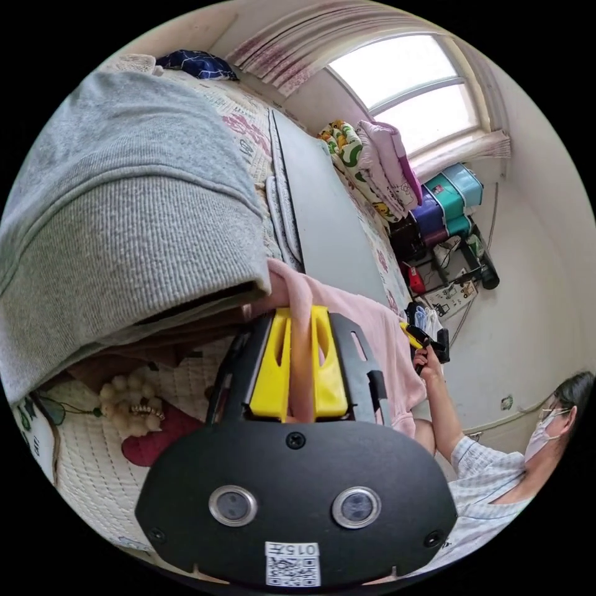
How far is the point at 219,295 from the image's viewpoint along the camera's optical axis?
0.381 feet

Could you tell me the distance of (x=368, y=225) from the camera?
984 millimetres

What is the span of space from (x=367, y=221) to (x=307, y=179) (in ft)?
2.275

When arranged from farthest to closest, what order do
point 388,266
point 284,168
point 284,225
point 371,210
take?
point 371,210 → point 388,266 → point 284,168 → point 284,225

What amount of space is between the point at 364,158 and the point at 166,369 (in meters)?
1.456

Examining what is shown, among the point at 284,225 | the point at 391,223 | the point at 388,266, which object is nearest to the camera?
the point at 284,225

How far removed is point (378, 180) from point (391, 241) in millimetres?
1000

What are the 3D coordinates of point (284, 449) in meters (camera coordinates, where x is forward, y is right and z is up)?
(0.043, -0.005, -0.045)

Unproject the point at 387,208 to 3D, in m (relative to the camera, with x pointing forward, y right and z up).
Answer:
(1.372, 0.827, 0.896)

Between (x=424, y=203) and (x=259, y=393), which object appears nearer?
(x=259, y=393)

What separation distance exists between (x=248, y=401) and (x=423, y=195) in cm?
259.0

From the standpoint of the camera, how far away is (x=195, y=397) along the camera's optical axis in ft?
0.460

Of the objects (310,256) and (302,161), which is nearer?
(310,256)

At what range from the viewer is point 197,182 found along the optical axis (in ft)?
0.256

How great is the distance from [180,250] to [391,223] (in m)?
2.113

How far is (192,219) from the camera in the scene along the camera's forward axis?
2.86 inches

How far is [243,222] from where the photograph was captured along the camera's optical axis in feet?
0.366

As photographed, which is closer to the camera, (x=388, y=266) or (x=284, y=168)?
(x=284, y=168)

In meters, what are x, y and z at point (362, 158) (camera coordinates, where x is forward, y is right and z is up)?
(0.919, 0.439, 1.020)

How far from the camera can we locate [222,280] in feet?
0.245

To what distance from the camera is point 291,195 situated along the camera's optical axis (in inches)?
14.21

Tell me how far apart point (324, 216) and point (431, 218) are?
2084 millimetres

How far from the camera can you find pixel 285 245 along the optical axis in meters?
0.314
